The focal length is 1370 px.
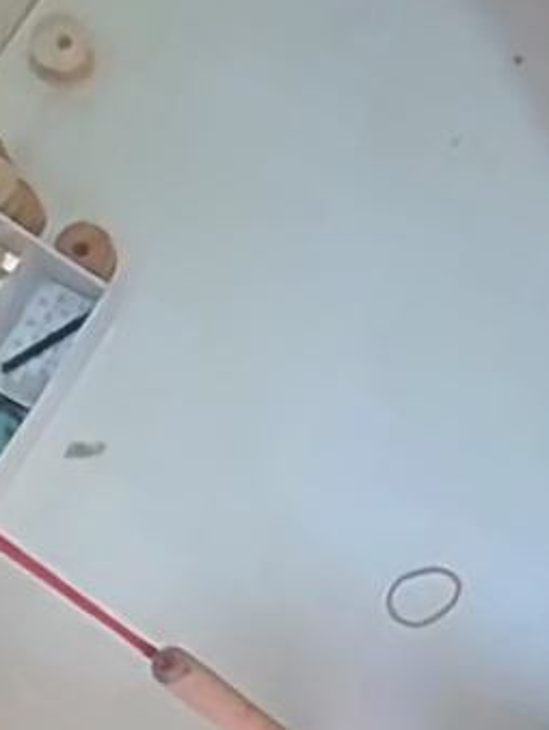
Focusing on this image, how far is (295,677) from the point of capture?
27.51 inches

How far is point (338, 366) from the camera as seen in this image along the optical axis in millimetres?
748

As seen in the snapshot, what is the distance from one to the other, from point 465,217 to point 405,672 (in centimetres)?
25.0

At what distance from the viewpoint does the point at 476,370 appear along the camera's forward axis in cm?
75.0

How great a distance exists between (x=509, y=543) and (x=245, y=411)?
15.8 cm

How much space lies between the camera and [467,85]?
2.514ft

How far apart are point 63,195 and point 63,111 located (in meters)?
0.051

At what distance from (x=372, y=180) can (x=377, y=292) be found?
0.062m

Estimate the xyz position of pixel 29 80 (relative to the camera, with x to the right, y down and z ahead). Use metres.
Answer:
(-0.132, -0.152, 0.765)

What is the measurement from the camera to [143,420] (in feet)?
2.384

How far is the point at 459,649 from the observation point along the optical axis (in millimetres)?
710

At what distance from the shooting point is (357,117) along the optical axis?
76.9cm

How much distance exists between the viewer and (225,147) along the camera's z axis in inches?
30.12

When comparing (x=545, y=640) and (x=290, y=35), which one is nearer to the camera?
(x=545, y=640)

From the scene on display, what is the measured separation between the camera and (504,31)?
0.770m

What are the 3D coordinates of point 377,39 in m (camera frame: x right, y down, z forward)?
(0.057, -0.178, 0.778)

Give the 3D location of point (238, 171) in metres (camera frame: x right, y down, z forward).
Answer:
(-0.019, -0.104, 0.763)

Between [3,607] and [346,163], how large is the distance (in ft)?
0.989

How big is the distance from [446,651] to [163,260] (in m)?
0.257
